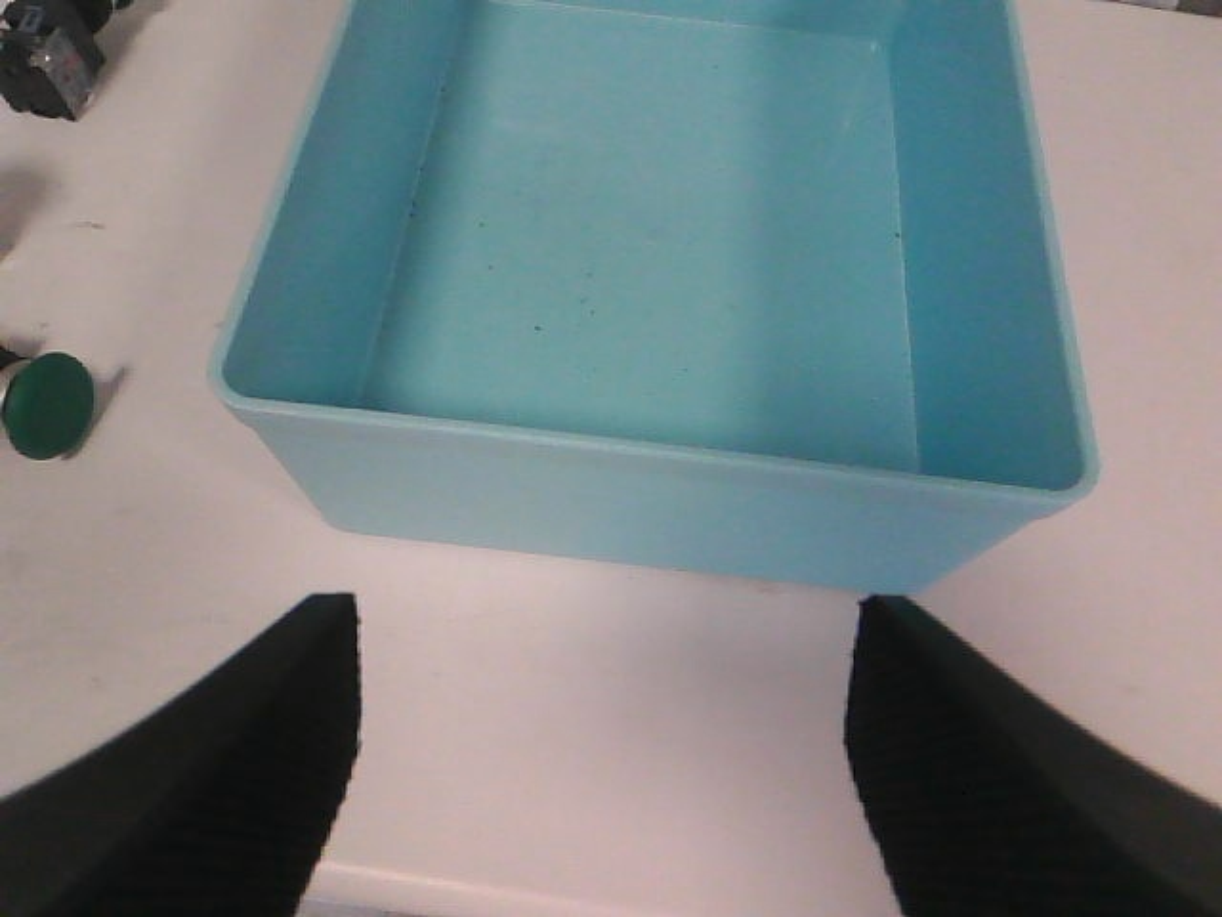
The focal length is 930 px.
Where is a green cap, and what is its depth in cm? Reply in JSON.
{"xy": [48, 402], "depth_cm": 32.7}
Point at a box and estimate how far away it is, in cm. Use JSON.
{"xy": [684, 285], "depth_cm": 39.0}
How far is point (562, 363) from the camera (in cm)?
36.7
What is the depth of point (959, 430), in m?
0.323
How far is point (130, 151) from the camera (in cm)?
41.7
